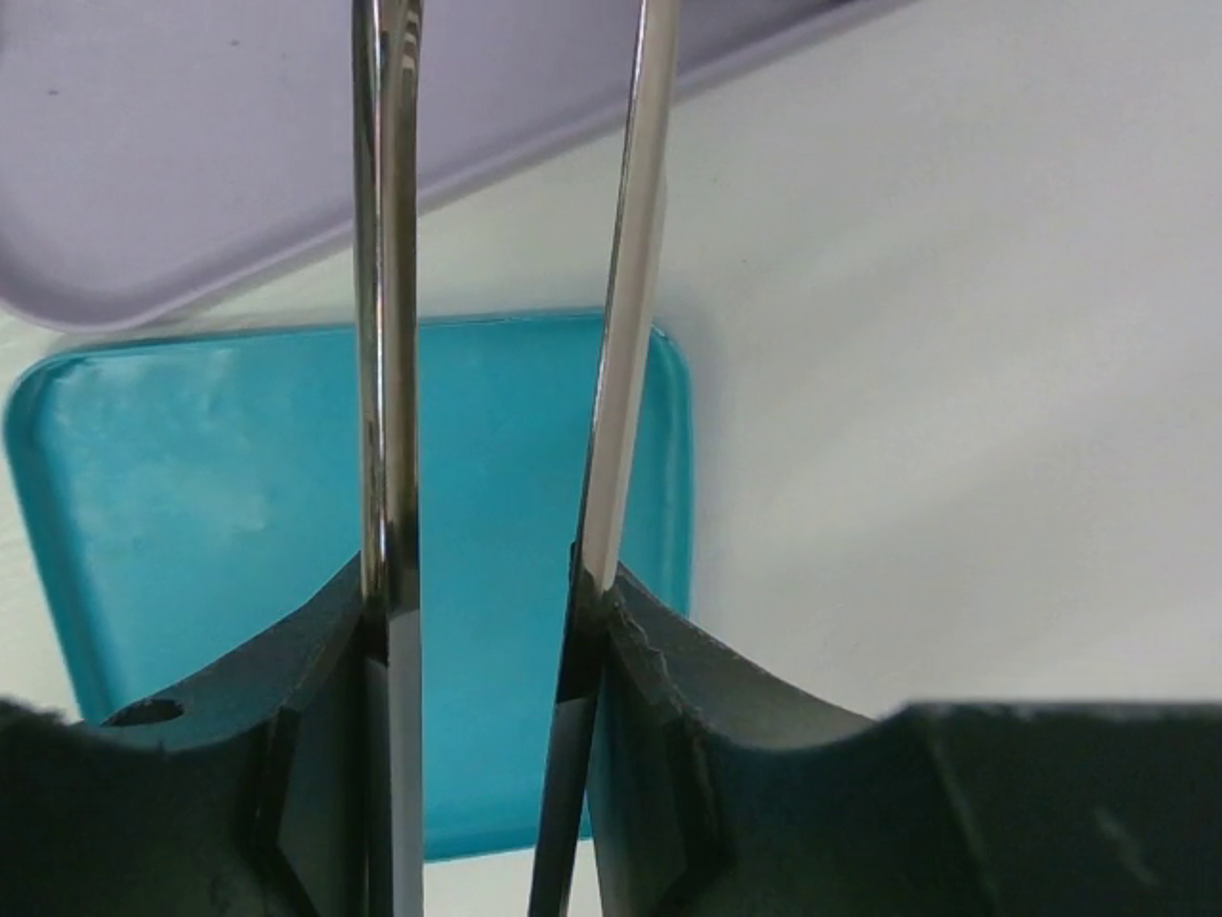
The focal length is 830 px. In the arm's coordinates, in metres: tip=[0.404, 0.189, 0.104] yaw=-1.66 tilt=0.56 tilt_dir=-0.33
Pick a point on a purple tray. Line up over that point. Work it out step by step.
Purple tray: at (111, 134)
Going straight down, the gripper lands at: (441, 412)
Error right in the image: about -0.078 m
Error up in the image: about 0.074 m
Image right, in the arm's axes = (cos(yaw), sin(yaw)) = (cos(-1.66), sin(-1.66)) = (-0.089, -0.996)
Image up, in the arm's axes = (-sin(yaw), cos(yaw)) = (0.996, -0.089)
Move = error right * image right + error up * image up = -0.078 * (-0.089, -0.996) + 0.074 * (0.996, -0.089) = (0.081, 0.071) m
Target = tip + move = (0.404, 0.189) + (0.081, 0.071) = (0.485, 0.260) m
Distance to move = sqrt(0.081^2 + 0.071^2) = 0.108 m
Lined up before the move (within 0.02 m)? 0.108 >= 0.02, so no
